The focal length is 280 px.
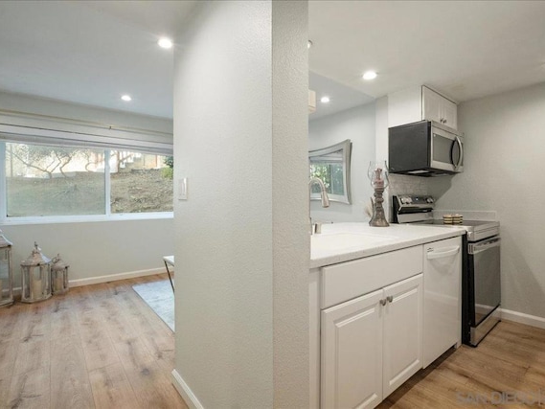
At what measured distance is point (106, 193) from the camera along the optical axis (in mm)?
3918

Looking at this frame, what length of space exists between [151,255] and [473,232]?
156 inches

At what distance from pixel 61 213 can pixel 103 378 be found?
8.82 ft

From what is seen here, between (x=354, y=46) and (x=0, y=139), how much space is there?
3.86 meters

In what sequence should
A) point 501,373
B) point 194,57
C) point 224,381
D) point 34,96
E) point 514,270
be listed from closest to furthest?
point 224,381, point 194,57, point 501,373, point 514,270, point 34,96

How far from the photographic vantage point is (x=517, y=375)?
177 cm

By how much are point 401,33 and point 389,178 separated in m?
1.28

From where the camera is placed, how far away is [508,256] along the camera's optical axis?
2.64m

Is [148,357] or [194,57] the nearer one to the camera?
[194,57]

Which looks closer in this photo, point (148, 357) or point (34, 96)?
point (148, 357)

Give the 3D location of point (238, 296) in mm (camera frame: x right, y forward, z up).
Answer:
(-136, 1087, -363)

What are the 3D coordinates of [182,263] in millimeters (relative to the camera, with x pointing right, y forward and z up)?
(-520, 1587, -343)

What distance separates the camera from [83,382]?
1.70 metres

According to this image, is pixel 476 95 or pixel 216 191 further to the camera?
pixel 476 95

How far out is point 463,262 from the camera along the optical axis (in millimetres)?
2116

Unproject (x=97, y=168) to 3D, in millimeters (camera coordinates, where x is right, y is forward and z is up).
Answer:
(-2447, 3836, 508)

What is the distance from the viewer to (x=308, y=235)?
1.04 m

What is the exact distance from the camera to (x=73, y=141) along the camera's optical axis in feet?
11.5

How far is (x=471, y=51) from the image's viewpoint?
1891 mm

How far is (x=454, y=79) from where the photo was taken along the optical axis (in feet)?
7.62

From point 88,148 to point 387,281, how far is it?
4.00 metres

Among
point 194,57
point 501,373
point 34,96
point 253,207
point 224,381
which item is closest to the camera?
point 253,207

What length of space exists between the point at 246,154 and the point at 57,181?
144 inches
